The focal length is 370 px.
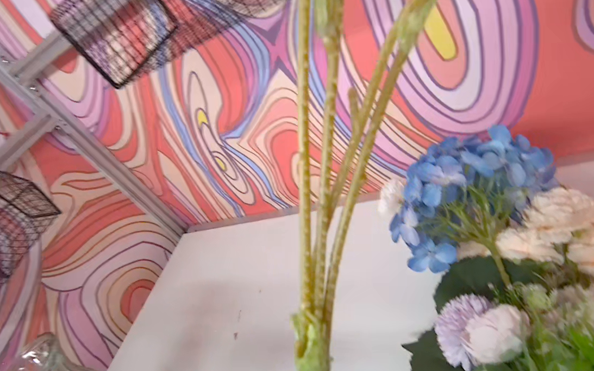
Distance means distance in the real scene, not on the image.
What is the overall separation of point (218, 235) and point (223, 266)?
0.107 meters

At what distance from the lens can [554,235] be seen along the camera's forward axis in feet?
1.092

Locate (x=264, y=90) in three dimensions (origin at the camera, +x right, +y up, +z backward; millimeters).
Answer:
(-54, 148, -621)

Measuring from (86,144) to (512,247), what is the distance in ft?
2.770

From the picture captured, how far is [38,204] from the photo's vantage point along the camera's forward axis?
28.93 inches

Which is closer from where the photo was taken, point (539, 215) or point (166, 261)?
point (539, 215)

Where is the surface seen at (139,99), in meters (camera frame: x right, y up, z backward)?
(-0.302, 0.155, -0.729)

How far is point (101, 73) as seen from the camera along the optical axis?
42.9cm

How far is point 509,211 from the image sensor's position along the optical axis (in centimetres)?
37.7

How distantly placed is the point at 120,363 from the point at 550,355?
754 millimetres

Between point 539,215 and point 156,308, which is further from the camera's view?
point 156,308

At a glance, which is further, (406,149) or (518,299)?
(406,149)

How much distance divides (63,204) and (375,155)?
65.6cm

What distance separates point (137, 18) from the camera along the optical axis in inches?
23.40

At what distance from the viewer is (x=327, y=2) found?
8.0 centimetres

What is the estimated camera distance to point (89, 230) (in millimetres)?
830

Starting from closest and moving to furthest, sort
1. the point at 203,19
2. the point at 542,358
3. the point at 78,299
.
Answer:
the point at 542,358 → the point at 203,19 → the point at 78,299

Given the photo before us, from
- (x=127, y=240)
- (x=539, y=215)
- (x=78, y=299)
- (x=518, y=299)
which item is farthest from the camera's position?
(x=127, y=240)

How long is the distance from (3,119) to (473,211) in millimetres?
846

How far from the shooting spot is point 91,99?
0.766 meters

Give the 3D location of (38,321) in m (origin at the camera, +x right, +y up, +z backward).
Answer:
(-0.495, -0.247, -0.726)

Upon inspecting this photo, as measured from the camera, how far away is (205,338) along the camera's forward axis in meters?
0.645

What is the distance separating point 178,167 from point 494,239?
2.187 feet
